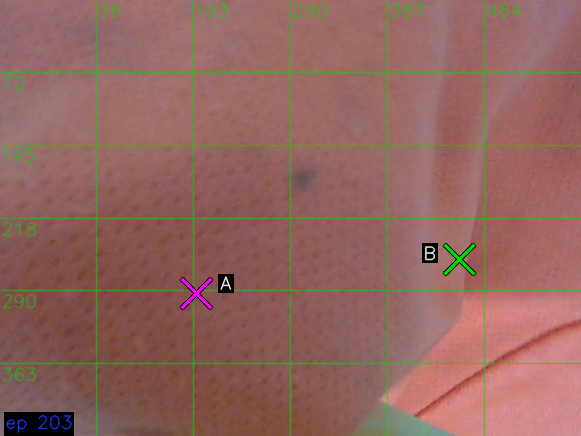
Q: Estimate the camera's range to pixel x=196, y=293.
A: Roughly 6.5cm.
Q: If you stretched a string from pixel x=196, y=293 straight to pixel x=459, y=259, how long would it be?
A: Roughly 6.5cm.
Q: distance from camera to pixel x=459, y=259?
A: Roughly 10.2cm.
